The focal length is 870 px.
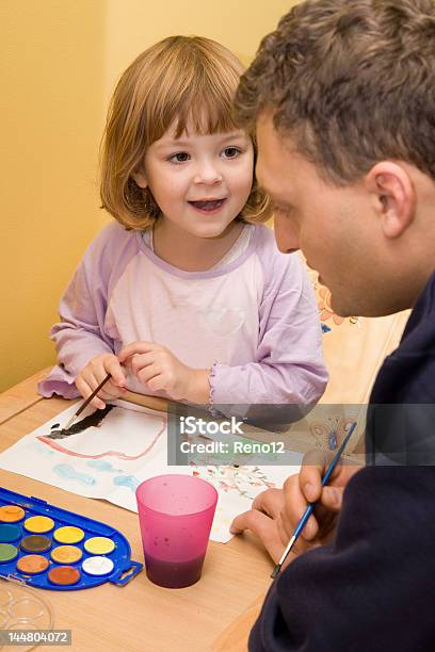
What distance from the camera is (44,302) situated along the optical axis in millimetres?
1839

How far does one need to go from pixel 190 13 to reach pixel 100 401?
3.38 feet

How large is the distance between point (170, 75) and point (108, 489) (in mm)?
636

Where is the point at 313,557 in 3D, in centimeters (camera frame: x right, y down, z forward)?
(9, 21, 78)

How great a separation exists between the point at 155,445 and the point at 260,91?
55 centimetres

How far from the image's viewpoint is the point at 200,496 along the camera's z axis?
101 cm

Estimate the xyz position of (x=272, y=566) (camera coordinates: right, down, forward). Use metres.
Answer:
(0.06, 0.28, 1.02)

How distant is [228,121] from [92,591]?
2.39ft

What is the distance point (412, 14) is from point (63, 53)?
103 centimetres

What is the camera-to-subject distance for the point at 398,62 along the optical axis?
2.61 feet

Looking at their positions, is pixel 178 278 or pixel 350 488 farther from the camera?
pixel 178 278

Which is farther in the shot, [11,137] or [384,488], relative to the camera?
[11,137]

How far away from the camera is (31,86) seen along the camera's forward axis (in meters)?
1.65

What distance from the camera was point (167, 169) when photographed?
4.52 ft

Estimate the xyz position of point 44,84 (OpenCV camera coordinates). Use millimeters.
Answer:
(-334, -466, 1683)

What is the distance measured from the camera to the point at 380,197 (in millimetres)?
823

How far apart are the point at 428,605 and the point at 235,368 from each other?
744mm

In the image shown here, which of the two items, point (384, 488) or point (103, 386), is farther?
point (103, 386)

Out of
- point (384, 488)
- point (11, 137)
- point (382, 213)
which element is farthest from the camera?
point (11, 137)

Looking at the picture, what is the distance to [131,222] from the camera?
1.50 metres

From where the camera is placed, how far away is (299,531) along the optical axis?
3.18ft

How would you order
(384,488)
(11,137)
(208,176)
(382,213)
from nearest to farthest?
(384,488)
(382,213)
(208,176)
(11,137)

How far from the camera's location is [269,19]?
2.02m
